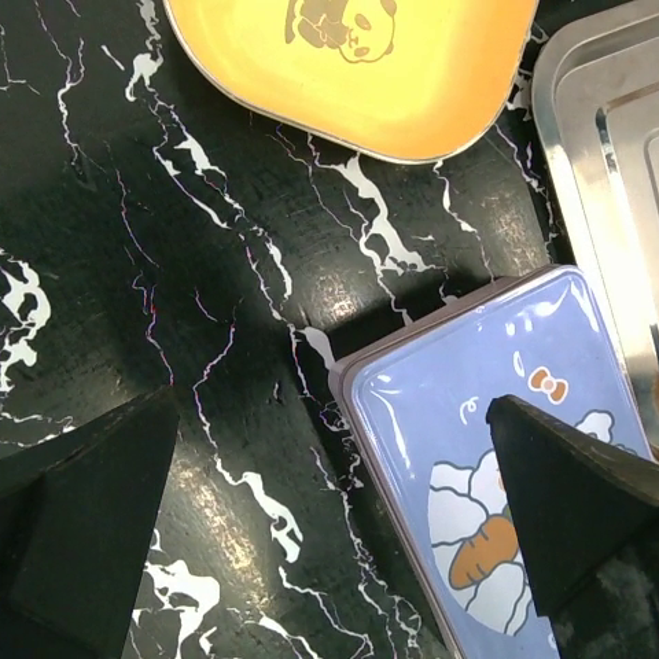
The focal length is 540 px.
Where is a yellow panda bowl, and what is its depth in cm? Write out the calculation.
Location: (404, 81)
Endpoints: (212, 81), (512, 81)
Size in pixels = 512 - 212 = 300 px
Actual size ≈ 12.2 cm
Depth = focal length · actual size / size in pixels = 540 · 12.2 / 300 = 22.0 cm
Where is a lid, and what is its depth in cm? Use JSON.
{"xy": [536, 343], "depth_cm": 22.0}
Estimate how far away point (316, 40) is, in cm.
23.1
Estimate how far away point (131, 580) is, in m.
0.120
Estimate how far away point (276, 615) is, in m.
0.262
